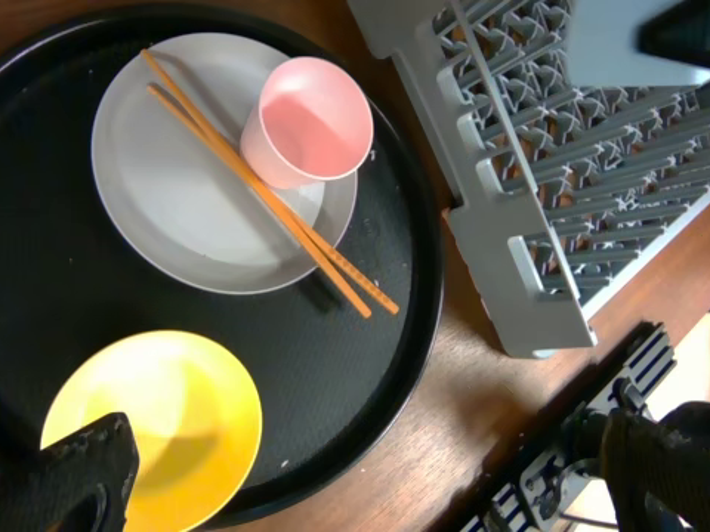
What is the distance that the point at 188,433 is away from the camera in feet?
1.09

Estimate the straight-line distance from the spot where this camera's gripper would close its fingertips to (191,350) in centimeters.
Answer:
24.0

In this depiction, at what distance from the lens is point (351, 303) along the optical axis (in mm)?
399

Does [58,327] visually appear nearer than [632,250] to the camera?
Yes

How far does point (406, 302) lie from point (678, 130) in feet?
1.38

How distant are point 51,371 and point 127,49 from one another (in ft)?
0.72

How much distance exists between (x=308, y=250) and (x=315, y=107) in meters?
0.10

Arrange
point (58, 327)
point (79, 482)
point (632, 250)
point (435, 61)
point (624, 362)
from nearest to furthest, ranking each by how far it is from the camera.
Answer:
point (79, 482), point (58, 327), point (435, 61), point (632, 250), point (624, 362)

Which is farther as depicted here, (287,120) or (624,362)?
(624,362)

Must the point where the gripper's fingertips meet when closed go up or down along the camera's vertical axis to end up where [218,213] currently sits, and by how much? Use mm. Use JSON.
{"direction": "up", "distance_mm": 72}

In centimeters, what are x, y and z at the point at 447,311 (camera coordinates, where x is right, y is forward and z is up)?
(8.7, 45.0, -4.2)

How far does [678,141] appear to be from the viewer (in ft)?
1.79

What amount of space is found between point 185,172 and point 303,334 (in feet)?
0.49

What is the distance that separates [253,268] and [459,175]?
0.19 meters

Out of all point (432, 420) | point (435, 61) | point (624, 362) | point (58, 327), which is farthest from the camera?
point (624, 362)

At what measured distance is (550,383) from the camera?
506mm

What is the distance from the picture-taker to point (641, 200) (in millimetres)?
570

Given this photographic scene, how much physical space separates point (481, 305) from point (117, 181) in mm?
332

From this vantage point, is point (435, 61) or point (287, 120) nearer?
point (287, 120)

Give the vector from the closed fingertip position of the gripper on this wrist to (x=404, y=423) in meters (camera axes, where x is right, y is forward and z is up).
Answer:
(0.041, 0.324, -0.104)

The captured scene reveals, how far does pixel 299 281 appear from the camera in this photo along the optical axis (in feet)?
1.25

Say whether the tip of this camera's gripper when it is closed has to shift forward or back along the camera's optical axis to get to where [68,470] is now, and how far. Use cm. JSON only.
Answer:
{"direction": "back", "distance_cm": 1.9}

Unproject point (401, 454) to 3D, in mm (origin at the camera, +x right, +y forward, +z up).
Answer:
(41, 416, -164)

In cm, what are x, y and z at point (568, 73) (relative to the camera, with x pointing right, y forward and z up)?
(14.7, 32.4, 13.3)

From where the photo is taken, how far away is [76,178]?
1.036 feet

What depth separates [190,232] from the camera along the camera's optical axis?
1.125 ft

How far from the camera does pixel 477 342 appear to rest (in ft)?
1.52
